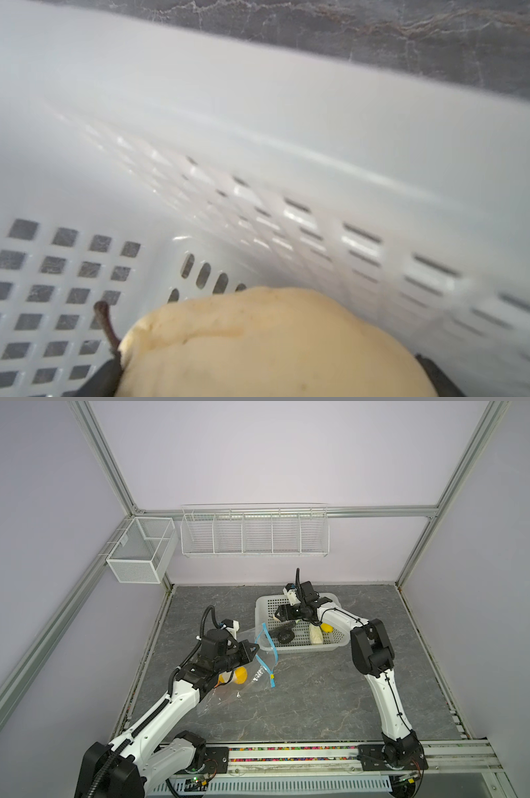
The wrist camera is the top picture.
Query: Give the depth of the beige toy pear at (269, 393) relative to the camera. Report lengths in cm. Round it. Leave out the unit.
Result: 7
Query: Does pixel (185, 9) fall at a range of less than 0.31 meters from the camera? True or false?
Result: true
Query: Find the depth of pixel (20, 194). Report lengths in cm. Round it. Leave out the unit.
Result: 11
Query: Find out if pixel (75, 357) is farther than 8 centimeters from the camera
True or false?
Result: true
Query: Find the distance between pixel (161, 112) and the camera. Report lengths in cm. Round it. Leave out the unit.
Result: 5
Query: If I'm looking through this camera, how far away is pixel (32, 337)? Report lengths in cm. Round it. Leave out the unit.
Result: 13
